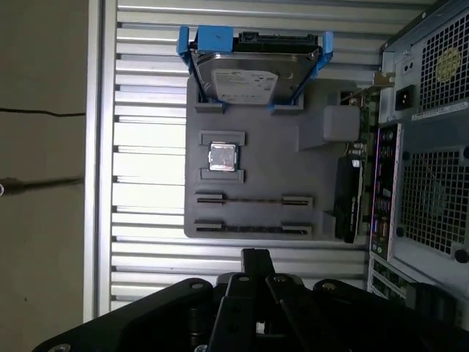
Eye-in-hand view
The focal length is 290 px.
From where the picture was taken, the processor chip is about 14 inches away.
